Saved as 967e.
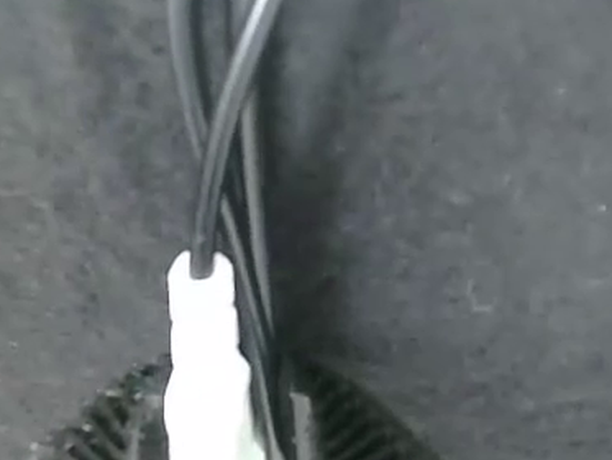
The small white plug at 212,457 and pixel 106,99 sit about 2.2 inches from each other.
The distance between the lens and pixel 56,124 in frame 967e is 4.2 inches.
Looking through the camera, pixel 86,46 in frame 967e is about 3.9 inches away.
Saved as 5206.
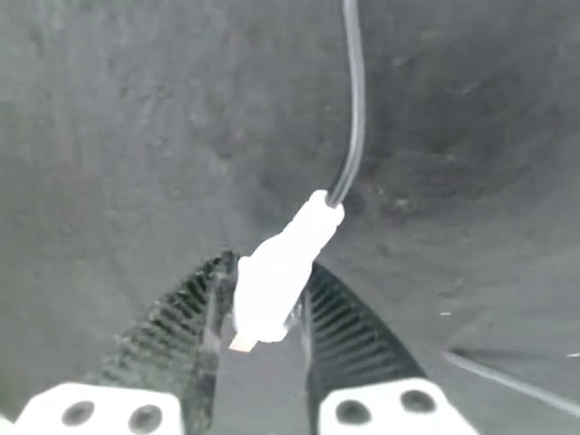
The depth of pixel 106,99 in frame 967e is 4.1 inches.
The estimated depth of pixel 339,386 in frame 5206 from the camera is 3.2 inches.
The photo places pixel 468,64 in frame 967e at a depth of 3.8 inches.
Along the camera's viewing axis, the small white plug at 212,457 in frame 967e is 4.3 inches out.
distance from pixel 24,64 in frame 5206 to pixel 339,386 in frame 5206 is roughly 4.0 inches
